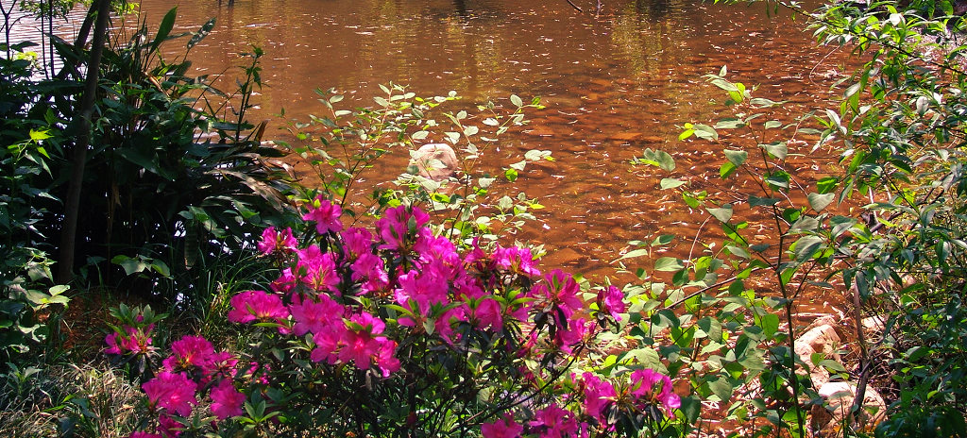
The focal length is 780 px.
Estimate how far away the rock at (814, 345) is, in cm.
362.3
